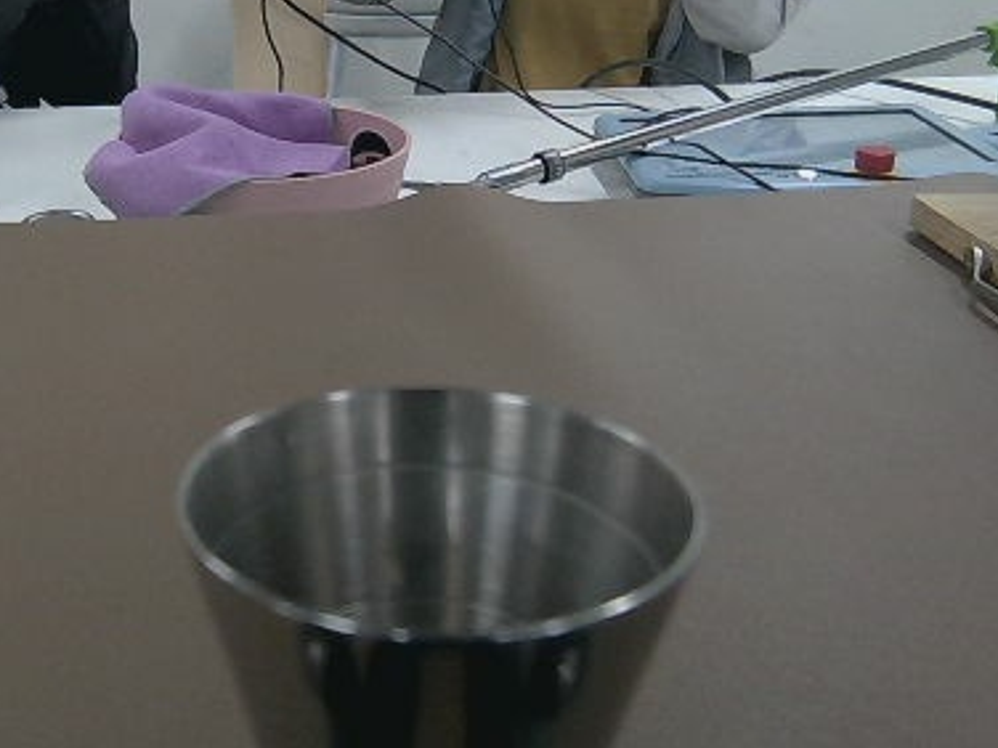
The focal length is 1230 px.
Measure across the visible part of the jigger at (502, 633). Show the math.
Physical span: about 6.1 cm
Edges: (221, 633), (656, 633)
Span in pixels = 656 - 221 = 435 px
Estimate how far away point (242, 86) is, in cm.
121.0
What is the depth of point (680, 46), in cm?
137.6
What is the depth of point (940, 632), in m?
0.322
